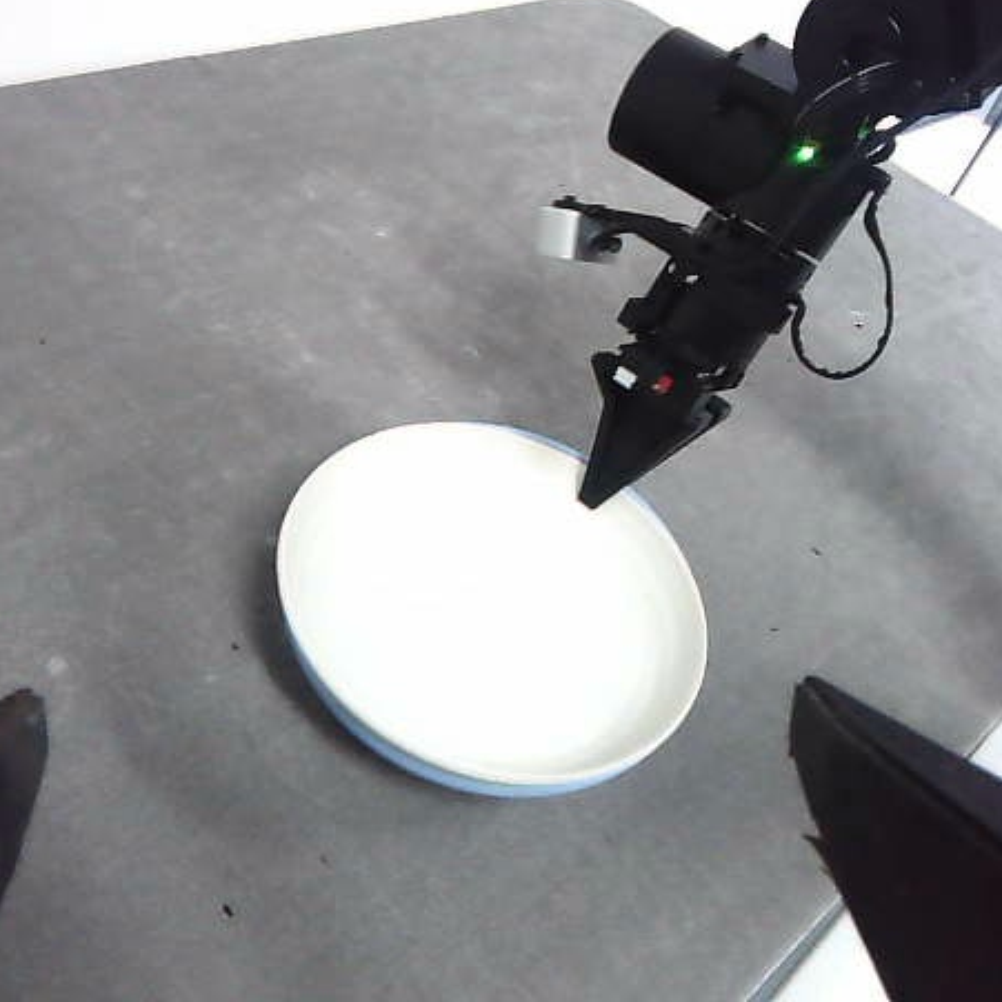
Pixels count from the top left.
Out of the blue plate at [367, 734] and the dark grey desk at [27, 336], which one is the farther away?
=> Farther: the dark grey desk
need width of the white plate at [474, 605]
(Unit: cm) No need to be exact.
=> roughly 21 cm
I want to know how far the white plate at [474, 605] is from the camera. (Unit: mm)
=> About 495 mm from the camera.
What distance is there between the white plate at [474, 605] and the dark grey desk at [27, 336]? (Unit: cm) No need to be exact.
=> Somewhere around 32 cm.
